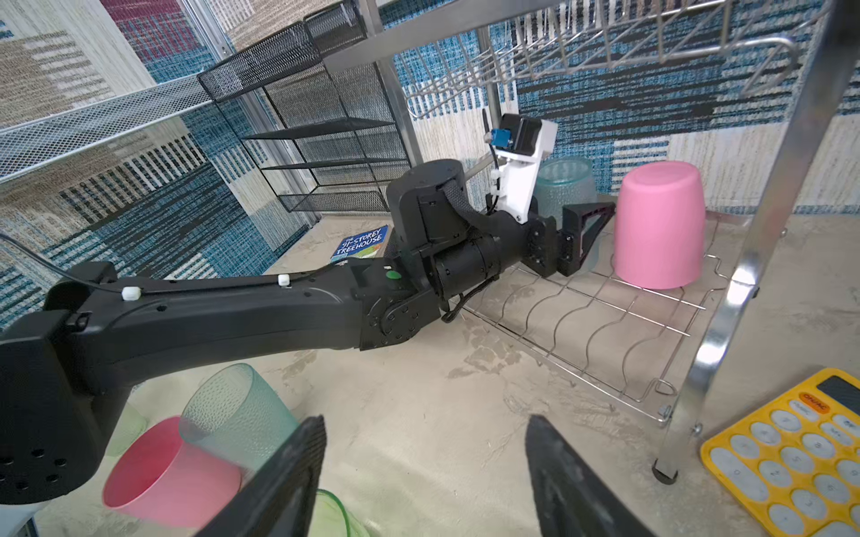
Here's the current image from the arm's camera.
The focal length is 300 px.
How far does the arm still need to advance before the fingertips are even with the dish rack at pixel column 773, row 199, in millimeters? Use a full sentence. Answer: The forward offset of the dish rack at pixel column 773, row 199 from the gripper's fingertips along the gripper's axis is 89 mm.
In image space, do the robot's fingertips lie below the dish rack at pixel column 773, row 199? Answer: Yes.
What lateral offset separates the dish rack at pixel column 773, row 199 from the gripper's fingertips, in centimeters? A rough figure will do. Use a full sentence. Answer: The sideways correction needed to align the end effector with the dish rack at pixel column 773, row 199 is 18 cm to the right.
